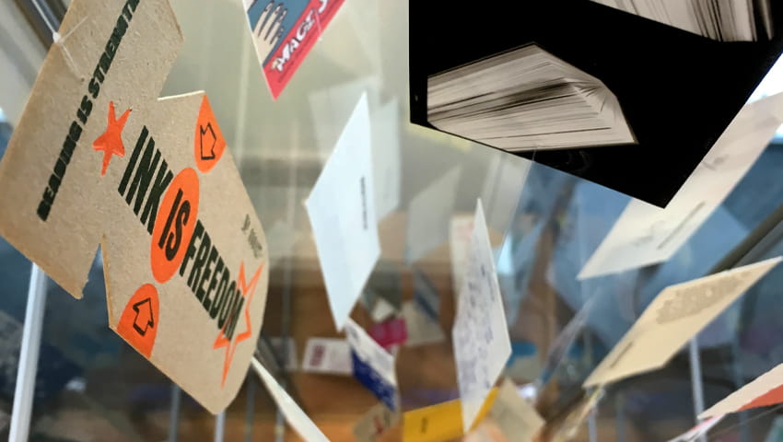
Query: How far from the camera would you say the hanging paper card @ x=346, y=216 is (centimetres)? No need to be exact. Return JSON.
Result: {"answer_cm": 54}
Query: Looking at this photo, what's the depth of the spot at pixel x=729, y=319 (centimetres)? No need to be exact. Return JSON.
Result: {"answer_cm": 67}
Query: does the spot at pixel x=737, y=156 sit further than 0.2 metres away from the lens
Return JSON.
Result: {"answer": true}
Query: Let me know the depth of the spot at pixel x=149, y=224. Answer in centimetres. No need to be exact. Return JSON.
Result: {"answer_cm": 32}
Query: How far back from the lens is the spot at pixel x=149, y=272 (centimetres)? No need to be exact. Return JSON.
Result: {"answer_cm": 33}
